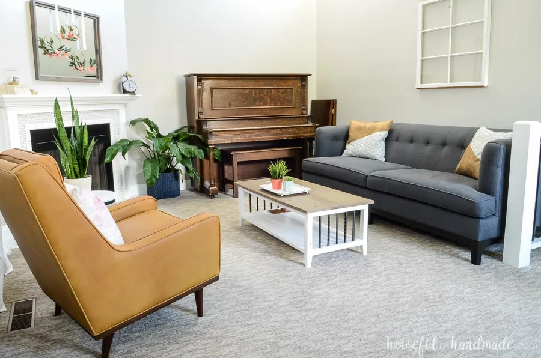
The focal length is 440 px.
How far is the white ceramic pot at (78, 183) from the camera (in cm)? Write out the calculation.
Endpoints: (64, 178), (91, 185)
Real size ≈ 22.8 cm
Size in pixels = √((91 - 64)² + (185 - 178)²) = 28 px
Depth = focal length × real size / size in pixels = 440 × 22.8 / 28 = 358.3 cm
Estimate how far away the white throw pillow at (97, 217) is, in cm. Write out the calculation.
Endpoints: (74, 185), (121, 244)
Real size ≈ 30.7 cm
Size in pixels = √((121 - 74)² + (244 - 185)²) = 75 px
Depth = focal length × real size / size in pixels = 440 × 30.7 / 75 = 180.1 cm
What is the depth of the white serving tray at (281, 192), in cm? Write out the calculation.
Endpoints: (260, 188), (310, 189)
Real size ≈ 36.6 cm
Size in pixels = √((310 - 260)² + (189 - 188)²) = 50 px
Depth = focal length × real size / size in pixels = 440 × 36.6 / 50 = 322.1 cm
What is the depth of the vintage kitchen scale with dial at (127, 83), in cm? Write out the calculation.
Endpoints: (127, 71), (127, 94)
Real size ≈ 24.3 cm
Size in pixels = 94 - 71 = 23 px
Depth = focal length × real size / size in pixels = 440 × 24.3 / 23 = 464.9 cm
